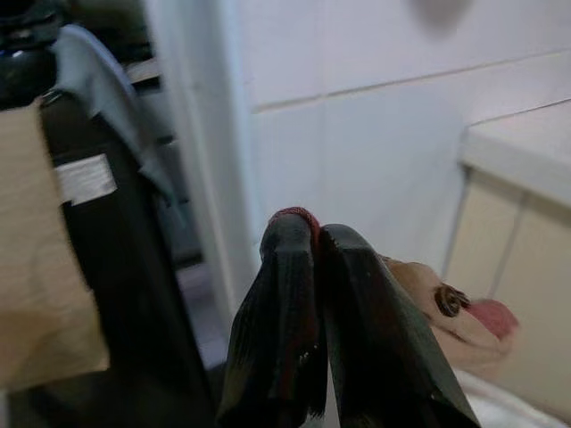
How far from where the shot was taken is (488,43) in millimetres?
314

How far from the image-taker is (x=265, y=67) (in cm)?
24.6

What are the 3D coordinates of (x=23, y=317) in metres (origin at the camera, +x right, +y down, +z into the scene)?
(-0.300, 0.124, 0.411)

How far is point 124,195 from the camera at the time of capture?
1.451 feet

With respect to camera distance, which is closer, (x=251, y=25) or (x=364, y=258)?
(x=364, y=258)

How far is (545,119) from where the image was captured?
0.386 metres

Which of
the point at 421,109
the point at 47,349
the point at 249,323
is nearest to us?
the point at 249,323

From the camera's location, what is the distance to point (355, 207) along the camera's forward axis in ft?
1.100

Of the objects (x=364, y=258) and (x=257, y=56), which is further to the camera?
(x=257, y=56)

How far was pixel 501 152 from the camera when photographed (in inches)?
13.69

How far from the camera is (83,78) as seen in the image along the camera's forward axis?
1.379ft

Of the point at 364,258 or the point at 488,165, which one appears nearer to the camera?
the point at 364,258

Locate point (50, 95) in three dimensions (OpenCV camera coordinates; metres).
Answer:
(-0.256, -0.125, 0.389)

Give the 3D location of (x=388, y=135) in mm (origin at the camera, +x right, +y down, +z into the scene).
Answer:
(90, -66, 314)

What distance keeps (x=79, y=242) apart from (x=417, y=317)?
1.461 feet

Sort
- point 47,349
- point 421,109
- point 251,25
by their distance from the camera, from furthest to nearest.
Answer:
point 47,349 > point 421,109 > point 251,25

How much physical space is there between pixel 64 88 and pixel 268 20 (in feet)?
0.942

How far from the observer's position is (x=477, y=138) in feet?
1.173

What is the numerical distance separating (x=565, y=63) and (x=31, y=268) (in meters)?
0.609

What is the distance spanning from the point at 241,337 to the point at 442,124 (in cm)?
32.8

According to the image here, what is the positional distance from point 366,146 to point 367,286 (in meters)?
0.258

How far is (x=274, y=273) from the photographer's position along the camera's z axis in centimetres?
6.8

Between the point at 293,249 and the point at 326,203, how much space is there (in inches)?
9.73
